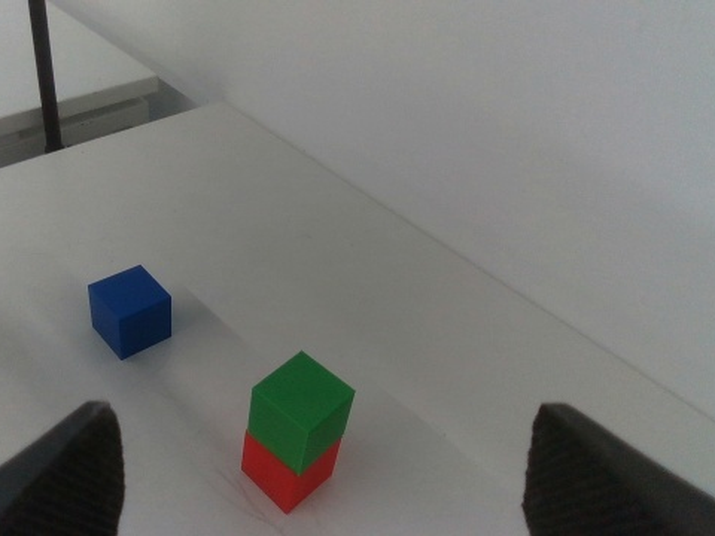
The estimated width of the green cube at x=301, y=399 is 6.8 centimeters.
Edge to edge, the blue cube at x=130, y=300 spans 7.5 centimeters.
